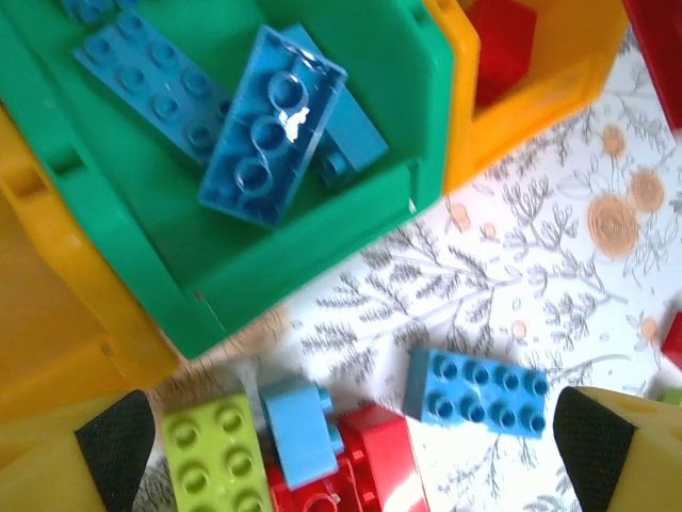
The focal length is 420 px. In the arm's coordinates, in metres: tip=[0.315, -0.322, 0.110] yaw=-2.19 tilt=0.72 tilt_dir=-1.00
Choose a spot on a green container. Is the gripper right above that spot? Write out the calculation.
Green container: pixel (265, 266)
Going straight down, the gripper lands at: (299, 384)
Error right in the picture ~ -0.015 m
Error up in the picture ~ 0.041 m
Picture right, in the arm's axes = (cos(yaw), sin(yaw)) = (cos(-2.19), sin(-2.19)) = (-0.580, -0.814)
Picture up, in the arm's axes = (-sin(yaw), cos(yaw)) = (0.814, -0.580)
Move = error right * picture right + error up * picture up = -0.015 * (-0.580, -0.814) + 0.041 * (0.814, -0.580) = (0.042, -0.012) m
Goal = tip + move = (0.315, -0.322) + (0.042, -0.012) = (0.357, -0.334) m
Distance to move = sqrt(0.042**2 + (-0.012)**2) = 0.044 m
Lined up (within 0.02 m)? 0.044 >= 0.02, so no
